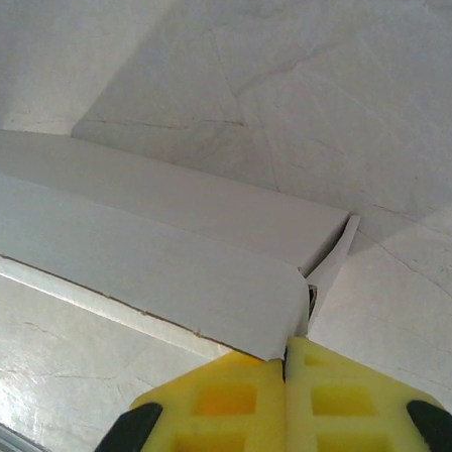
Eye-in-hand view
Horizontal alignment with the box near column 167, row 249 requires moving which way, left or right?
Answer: Relative to my fingers, the box near column 167, row 249 is on my left.
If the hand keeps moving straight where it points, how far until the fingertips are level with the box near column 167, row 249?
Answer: Depth-wise, along the approach, the box near column 167, row 249 lies in front of the fingers by 2.5 centimeters.
